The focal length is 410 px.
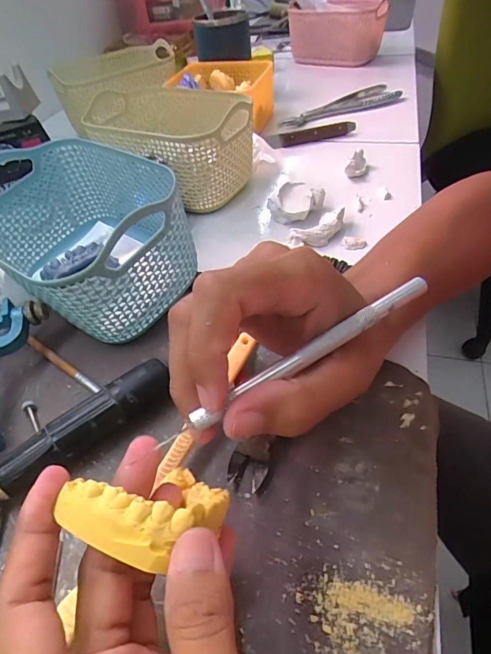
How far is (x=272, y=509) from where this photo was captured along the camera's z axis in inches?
8.33

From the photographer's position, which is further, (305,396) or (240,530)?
(240,530)

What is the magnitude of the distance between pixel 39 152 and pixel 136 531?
0.324 meters

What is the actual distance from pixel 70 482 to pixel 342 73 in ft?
2.835

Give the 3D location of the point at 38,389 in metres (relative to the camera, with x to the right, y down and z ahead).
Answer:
(-0.143, 0.043, 0.280)

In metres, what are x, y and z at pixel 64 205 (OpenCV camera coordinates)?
(-0.166, -0.112, 0.373)

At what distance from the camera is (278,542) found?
0.201 meters

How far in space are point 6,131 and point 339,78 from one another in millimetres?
614

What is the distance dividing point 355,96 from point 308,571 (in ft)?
2.160

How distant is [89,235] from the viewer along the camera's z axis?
0.390 meters

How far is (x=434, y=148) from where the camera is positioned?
50.02 inches

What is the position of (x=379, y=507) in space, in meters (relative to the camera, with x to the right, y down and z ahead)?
(0.068, 0.092, 0.208)

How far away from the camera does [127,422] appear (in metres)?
0.240

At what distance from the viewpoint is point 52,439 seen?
22.1cm

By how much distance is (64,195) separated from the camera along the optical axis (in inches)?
14.52

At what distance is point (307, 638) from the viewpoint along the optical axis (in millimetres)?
173

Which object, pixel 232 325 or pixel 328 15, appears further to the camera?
pixel 328 15

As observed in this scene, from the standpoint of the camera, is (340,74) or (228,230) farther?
(340,74)

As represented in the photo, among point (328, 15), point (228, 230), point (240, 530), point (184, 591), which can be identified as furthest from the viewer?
point (328, 15)

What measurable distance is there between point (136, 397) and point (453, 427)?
464mm

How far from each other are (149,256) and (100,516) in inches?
6.55

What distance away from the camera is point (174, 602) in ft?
0.405

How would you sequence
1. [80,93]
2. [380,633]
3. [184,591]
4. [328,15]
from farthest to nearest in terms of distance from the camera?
[328,15]
[80,93]
[380,633]
[184,591]
